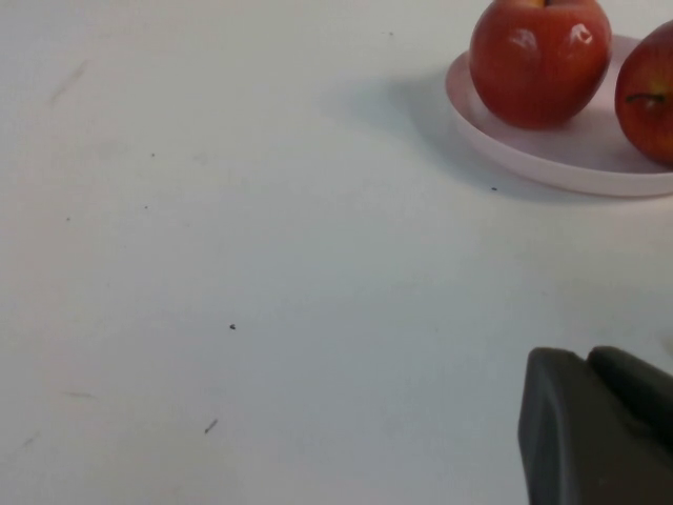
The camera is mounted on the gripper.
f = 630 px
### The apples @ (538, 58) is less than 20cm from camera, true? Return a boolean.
False

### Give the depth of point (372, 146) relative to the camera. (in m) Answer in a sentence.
Looking through the camera, point (372, 146) is about 0.391m away.

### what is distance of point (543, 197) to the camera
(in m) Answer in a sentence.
The camera is separated from point (543, 197) by 0.345m.

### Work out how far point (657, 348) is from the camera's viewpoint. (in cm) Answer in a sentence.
Relative to the camera, point (657, 348) sits at a depth of 26.5cm.

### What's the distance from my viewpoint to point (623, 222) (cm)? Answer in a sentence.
The camera sees point (623, 222) at a depth of 32.6cm.

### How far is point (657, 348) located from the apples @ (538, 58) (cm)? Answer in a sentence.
In the real scene, point (657, 348) and the apples @ (538, 58) are separated by 17.0cm, point to point.

